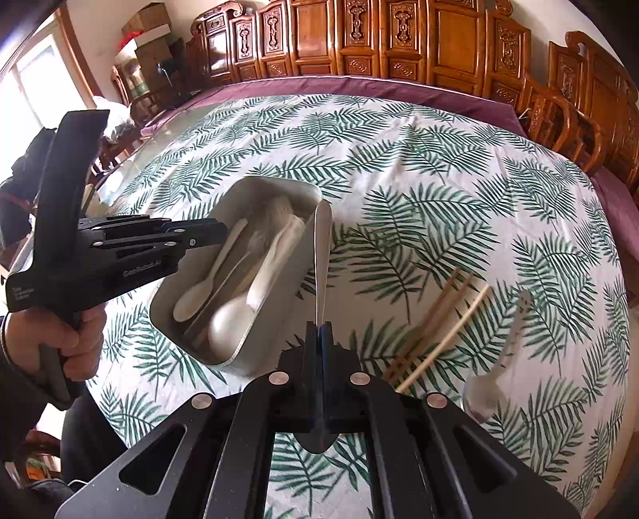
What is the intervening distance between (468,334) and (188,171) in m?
0.535

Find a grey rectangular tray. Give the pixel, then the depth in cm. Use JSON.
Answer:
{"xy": [235, 196], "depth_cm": 28.4}

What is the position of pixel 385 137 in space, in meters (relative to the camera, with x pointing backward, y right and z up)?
(-0.377, 0.118, 0.232)

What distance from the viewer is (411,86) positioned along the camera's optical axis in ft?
2.484

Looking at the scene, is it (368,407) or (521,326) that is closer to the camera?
(368,407)

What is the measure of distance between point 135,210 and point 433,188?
549 mm

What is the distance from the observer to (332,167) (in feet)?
1.141

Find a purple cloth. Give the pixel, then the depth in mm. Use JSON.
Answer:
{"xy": [359, 88], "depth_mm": 788}

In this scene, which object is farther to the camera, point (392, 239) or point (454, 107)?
point (454, 107)

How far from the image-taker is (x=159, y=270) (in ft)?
0.379

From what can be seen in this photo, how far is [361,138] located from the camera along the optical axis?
1.246 ft

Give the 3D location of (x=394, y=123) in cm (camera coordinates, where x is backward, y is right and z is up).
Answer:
(-40.1, 14.8, 28.2)

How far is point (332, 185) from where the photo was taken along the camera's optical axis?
1.067 feet

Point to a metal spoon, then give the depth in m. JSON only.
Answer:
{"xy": [322, 248], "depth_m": 0.146}

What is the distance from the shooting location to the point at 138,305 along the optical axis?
0.905 ft

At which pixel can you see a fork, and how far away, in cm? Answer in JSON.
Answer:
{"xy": [281, 210], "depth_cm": 29.4}

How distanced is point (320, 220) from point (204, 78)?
189.7 centimetres

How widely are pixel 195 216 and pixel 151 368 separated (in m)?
0.231

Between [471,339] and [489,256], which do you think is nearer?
[471,339]

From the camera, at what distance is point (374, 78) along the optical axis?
2.738 feet

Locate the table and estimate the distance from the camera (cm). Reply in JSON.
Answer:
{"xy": [399, 152], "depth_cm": 34.4}

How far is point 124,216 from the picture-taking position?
0.521ft
